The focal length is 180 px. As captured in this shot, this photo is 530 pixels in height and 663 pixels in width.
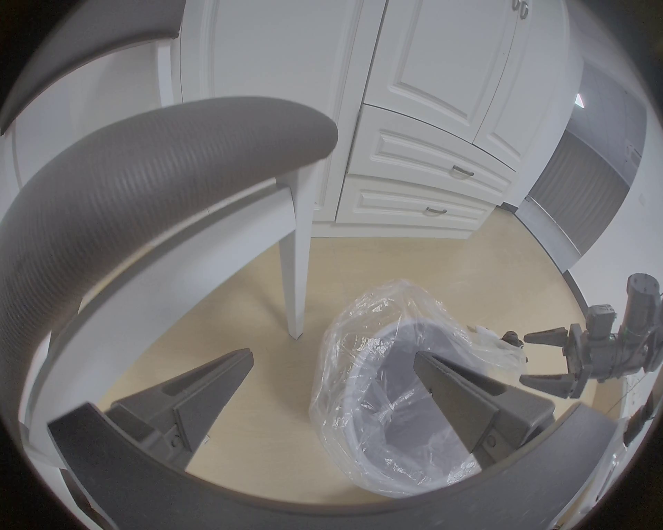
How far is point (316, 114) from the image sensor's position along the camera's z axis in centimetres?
8.7

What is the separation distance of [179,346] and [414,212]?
2.812 ft

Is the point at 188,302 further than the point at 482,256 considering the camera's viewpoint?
No

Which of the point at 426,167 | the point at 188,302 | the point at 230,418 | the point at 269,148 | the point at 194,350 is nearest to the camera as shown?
the point at 269,148

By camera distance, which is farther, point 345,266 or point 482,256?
point 482,256

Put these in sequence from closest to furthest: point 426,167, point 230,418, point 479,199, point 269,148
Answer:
point 269,148
point 230,418
point 426,167
point 479,199

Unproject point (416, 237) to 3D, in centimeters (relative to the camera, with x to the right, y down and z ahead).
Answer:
(38.6, -12.8, 76.4)

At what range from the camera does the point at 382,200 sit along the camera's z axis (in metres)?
0.559

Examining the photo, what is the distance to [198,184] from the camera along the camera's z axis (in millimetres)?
46

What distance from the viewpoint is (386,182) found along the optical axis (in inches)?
19.67

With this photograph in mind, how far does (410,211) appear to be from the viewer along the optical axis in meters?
0.619

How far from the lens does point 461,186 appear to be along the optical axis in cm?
53.0

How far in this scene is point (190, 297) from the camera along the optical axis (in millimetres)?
89

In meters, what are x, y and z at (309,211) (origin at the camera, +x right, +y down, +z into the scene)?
(-0.019, -0.049, 0.157)

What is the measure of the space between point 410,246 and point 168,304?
0.777 meters

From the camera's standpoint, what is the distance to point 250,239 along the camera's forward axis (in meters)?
0.115

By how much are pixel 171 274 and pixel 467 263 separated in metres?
0.978

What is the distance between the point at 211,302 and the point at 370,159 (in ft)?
1.906

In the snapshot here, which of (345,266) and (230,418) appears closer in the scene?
(230,418)

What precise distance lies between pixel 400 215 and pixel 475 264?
1.656 ft

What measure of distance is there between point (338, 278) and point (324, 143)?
0.486 meters

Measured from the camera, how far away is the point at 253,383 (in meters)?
0.337

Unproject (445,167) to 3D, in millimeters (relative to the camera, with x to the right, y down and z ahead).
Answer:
(362, -311, 466)
